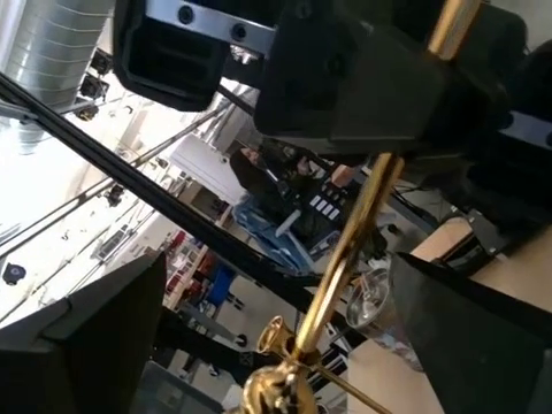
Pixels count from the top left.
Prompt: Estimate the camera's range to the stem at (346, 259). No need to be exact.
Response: Around 0.1m.

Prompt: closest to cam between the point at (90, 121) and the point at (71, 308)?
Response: Closer: the point at (71, 308)

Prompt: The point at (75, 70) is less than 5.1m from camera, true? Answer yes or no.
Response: Yes

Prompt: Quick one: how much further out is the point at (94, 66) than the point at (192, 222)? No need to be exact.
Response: Something like 2.4m.

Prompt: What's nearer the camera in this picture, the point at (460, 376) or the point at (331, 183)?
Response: It's the point at (460, 376).

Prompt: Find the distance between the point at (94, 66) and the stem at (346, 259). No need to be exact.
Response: About 3.7m apart.

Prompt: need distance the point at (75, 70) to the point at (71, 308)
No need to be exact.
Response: Looks like 3.1m.

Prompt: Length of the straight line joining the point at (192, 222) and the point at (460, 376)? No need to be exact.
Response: That's roughly 0.7m.

